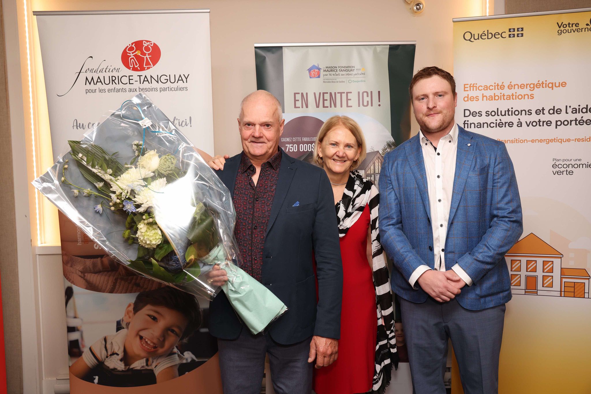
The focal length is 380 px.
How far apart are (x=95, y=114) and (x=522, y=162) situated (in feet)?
9.64

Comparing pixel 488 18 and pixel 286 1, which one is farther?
pixel 286 1

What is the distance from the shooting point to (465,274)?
185 cm

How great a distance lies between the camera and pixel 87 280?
2584 mm

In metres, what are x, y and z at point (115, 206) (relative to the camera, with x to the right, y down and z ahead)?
(-0.63, 0.03, 1.33)

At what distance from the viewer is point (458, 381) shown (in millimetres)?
2656

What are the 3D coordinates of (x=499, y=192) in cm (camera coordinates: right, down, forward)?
(102, -2, 191)

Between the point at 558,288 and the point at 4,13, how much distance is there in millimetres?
4485

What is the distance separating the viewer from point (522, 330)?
2705 mm

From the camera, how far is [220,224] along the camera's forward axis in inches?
59.1

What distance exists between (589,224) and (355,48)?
2017mm

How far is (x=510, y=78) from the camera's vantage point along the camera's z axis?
264cm

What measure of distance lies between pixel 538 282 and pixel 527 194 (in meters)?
0.61

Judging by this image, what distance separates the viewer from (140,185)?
4.36 feet

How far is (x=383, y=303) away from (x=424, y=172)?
2.71 feet

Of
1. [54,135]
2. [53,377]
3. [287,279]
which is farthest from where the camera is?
[53,377]

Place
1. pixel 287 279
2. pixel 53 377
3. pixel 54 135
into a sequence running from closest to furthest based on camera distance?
pixel 287 279 < pixel 54 135 < pixel 53 377

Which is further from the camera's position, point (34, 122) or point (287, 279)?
point (34, 122)

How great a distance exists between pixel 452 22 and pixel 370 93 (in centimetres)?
82

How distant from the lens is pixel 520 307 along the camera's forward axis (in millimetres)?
2705

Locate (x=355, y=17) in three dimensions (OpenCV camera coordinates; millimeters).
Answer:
(494, -1485, 3174)

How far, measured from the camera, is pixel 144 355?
101 inches
